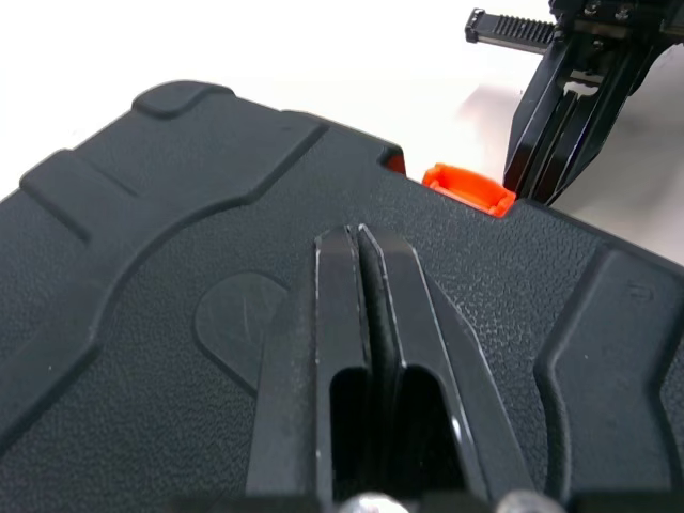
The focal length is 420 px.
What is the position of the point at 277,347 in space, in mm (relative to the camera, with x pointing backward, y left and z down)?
(-60, 10, 13)

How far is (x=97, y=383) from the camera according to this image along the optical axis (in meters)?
0.101

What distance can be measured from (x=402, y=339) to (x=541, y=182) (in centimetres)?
13.1

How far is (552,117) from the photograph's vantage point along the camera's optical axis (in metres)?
0.171

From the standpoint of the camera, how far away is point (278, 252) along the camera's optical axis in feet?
0.382

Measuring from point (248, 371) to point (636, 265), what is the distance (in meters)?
0.105

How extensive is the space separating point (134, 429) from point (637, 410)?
0.364 feet

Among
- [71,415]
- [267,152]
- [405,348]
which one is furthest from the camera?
[267,152]

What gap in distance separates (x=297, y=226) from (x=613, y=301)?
0.087 m

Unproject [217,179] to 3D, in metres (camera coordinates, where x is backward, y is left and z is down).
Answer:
(-0.139, 0.042, -0.026)

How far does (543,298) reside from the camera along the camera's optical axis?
0.343 feet

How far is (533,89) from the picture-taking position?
179 millimetres

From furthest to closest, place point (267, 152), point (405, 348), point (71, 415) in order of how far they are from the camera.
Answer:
point (267, 152), point (71, 415), point (405, 348)

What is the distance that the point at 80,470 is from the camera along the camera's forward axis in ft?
0.286

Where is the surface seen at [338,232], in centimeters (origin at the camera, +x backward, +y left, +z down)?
(-8.7, 0.1, -0.5)

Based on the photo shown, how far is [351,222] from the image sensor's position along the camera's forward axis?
0.393 ft

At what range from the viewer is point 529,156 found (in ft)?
0.545

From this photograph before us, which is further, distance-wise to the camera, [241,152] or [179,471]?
[241,152]

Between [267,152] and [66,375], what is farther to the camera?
[267,152]

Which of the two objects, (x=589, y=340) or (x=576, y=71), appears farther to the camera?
(x=576, y=71)

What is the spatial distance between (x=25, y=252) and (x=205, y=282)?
0.066 meters

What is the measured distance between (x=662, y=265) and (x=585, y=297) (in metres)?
0.024

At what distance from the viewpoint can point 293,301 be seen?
6.7cm
